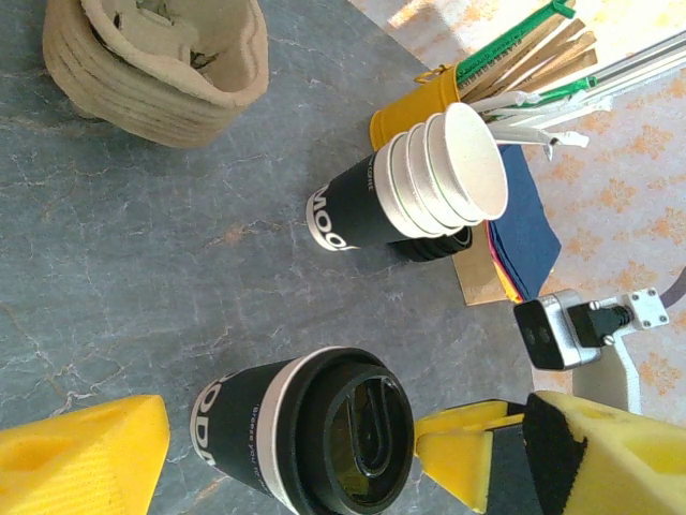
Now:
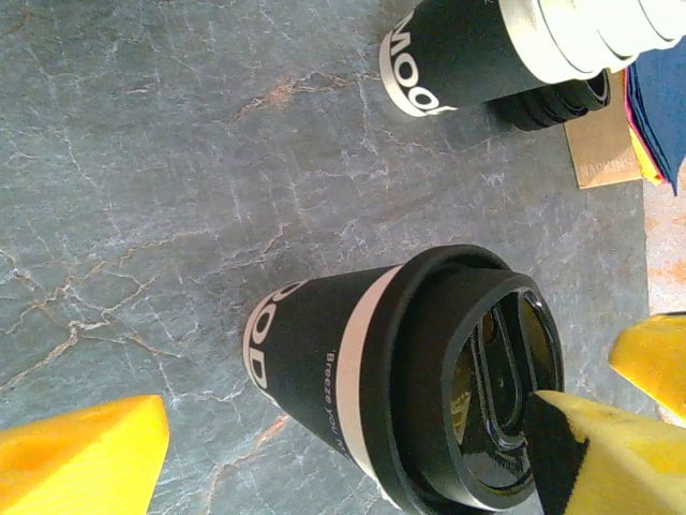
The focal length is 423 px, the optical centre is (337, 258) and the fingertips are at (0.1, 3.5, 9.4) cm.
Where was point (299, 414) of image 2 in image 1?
[230, 469]
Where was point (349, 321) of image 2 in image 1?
[266, 393]
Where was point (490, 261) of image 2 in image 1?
[370, 359]
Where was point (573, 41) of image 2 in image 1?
[419, 217]
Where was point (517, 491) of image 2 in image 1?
[378, 504]
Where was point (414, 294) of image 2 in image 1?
[314, 378]
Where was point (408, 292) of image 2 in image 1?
[310, 376]
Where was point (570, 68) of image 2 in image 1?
[421, 231]
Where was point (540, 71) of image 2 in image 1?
[405, 231]
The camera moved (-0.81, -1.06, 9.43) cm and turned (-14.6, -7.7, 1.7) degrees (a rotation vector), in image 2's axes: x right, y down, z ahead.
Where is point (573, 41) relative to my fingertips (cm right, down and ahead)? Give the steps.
Match in image 1: (419, 217)
Lens distortion: small
Corrected for the turn = (419, 217) rotated by (14.6, 7.7, -1.7) degrees = (484, 95)
Shift in x = 484 − 573 = -89 px
Pixels from centre = 484 − 337 = 147 px
Depth = (focal length × move right − pixels from centre × move ahead) / shift = (423 × (-0.81) − 147 × 9.43) / (-89) = (-342.63 − 1386.21) / (-89) = -1728.84 / (-89) = 19.4 cm
Right of the camera ≈ 11.0 cm
Down from the camera ≈ -10.1 cm
Offset = (right, down, depth) − fingertips = (11.0, -10.1, 19.4) − (0.1, 3.5, 9.4) = (10.9, -13.6, 10.0) cm
Between the fingers? no
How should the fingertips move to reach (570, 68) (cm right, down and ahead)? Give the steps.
Match in image 1: (421, 231)
Lens distortion: small
Corrected for the turn = (421, 231) rotated by (14.6, 7.7, -1.7) degrees = (486, 111)
Shift in x = 486 − 570 = -84 px
Pixels from centre = 486 − 337 = 149 px
Depth = (focal length × move right − pixels from centre × move ahead) / shift = (423 × (-0.81) − 149 × 9.43) / (-84) = (-342.63 − 1405.07) / (-84) = -1747.7 / (-84) = 20.8 cm
Right of the camera ≈ 11.6 cm
Down from the camera ≈ -9.5 cm
Offset = (right, down, depth) − fingertips = (11.6, -9.5, 20.8) − (0.1, 3.5, 9.4) = (11.5, -13.0, 11.4) cm
Between the fingers? no
